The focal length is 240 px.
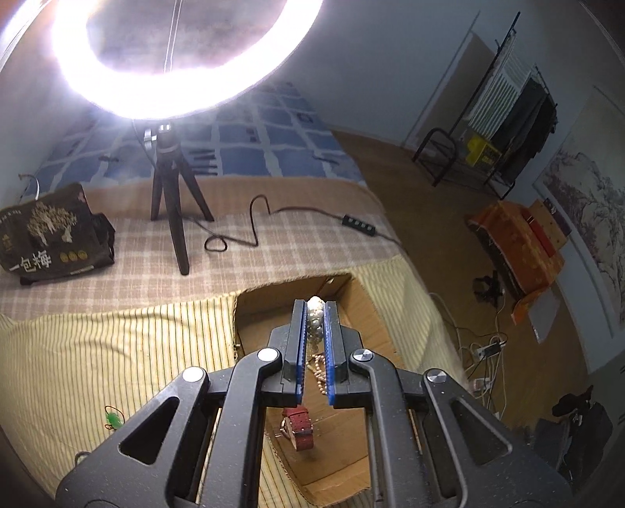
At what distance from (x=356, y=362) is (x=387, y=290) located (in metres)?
0.348

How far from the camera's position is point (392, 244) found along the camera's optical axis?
0.485 metres

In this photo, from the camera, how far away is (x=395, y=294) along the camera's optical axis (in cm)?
39.7

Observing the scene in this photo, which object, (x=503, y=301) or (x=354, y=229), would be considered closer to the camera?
(x=354, y=229)

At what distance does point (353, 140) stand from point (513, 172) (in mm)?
1722

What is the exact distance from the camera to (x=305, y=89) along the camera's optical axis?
1.330m

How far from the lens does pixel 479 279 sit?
1.078 metres

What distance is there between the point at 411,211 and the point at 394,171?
0.412m

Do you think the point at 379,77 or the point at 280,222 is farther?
the point at 379,77

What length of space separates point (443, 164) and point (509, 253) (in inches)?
43.39

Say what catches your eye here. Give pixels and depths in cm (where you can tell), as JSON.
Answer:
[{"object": "dark printed bag", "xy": [47, 238]}, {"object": "tripod", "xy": [172, 211], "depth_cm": 26.6}]

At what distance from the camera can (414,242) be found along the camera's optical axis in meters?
1.103

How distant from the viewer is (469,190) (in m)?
1.941

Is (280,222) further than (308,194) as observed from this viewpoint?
No

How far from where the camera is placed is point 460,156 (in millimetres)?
1590

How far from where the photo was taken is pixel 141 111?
0.164 m

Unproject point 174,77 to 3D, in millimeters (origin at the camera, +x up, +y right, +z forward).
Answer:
(158, -129, 154)

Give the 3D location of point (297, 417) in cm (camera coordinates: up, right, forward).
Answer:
(-16.7, -1.5, 19.2)
